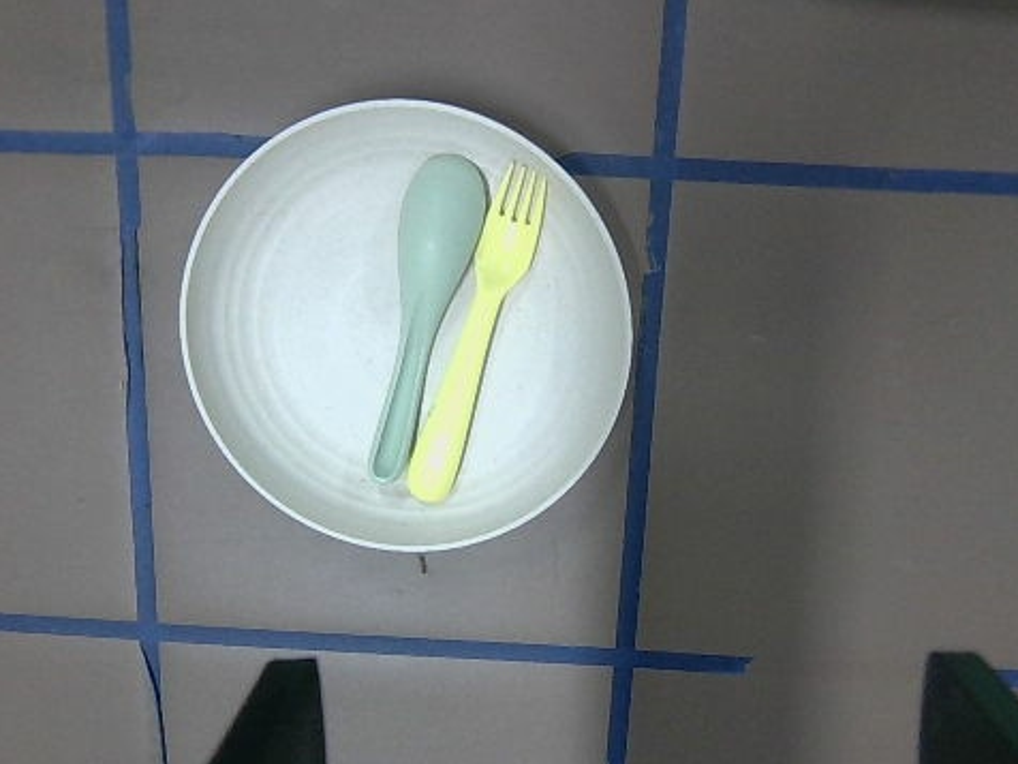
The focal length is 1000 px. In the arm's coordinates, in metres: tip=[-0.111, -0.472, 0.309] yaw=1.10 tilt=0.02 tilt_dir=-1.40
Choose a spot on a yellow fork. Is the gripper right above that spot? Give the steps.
Yellow fork: pixel (510, 238)
Going straight down, the gripper lands at: (597, 378)
Offset right in the picture ≈ -0.038 m
Offset up in the picture ≈ 0.064 m
Picture right, in the arm's axes = (cos(yaw), sin(yaw)) = (cos(1.10), sin(1.10)) = (0.454, 0.891)
Picture up, in the arm's axes = (-sin(yaw), cos(yaw)) = (-0.891, 0.454)
Move = offset right × picture right + offset up × picture up = -0.038 × (0.454, 0.891) + 0.064 × (-0.891, 0.454) = (-0.074, -0.005) m
Target = tip + move = (-0.111, -0.472) + (-0.074, -0.005) = (-0.185, -0.477) m
Distance to move = √((-0.074)² + (-0.005)²) = 0.074 m
Lined up (within 0.02 m)? 0.074 ≥ 0.02, so no
